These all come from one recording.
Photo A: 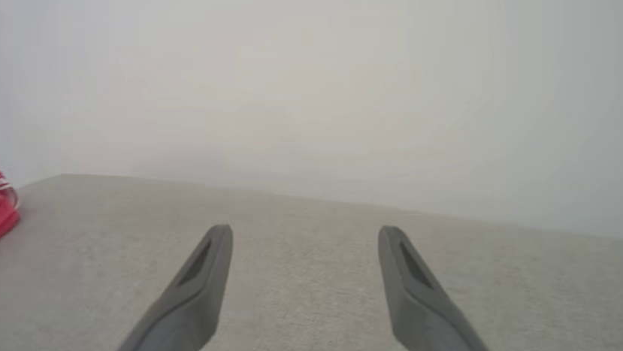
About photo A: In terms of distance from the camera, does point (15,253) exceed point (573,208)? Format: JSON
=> {"answer": false}
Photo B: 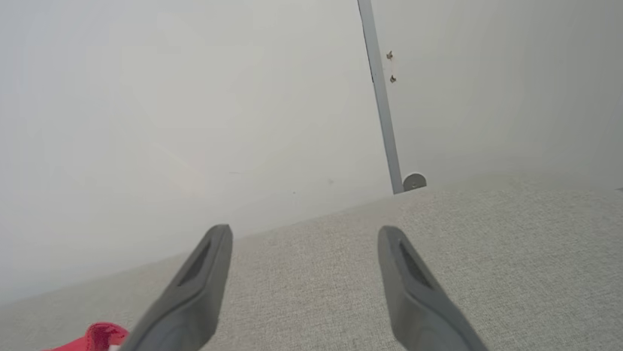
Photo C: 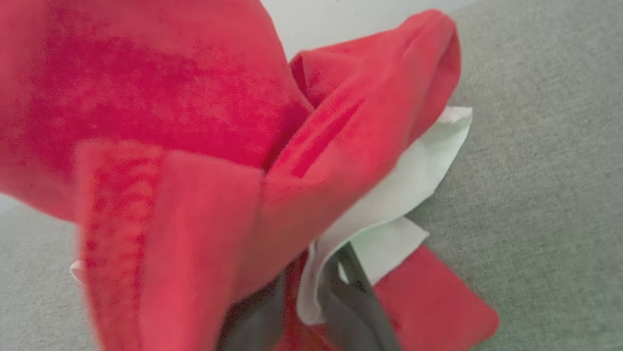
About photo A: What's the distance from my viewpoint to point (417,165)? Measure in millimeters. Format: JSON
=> {"answer_mm": 555}
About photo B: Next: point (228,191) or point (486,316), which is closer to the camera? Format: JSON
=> {"answer": "point (486,316)"}
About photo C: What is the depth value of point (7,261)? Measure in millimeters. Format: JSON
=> {"answer_mm": 319}
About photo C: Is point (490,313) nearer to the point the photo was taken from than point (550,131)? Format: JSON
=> {"answer": true}
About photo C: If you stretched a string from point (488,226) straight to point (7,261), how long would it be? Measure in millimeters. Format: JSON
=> {"answer_mm": 391}
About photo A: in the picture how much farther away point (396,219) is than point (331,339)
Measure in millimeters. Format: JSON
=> {"answer_mm": 132}
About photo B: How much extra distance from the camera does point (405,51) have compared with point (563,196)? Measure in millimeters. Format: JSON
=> {"answer_mm": 281}
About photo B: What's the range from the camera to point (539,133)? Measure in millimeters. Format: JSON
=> {"answer_mm": 694}
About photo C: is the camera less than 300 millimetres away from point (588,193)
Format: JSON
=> {"answer": true}
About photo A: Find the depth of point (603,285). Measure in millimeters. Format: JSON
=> {"answer_mm": 259}
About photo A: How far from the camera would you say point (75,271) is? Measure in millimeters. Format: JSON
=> {"answer_mm": 334}
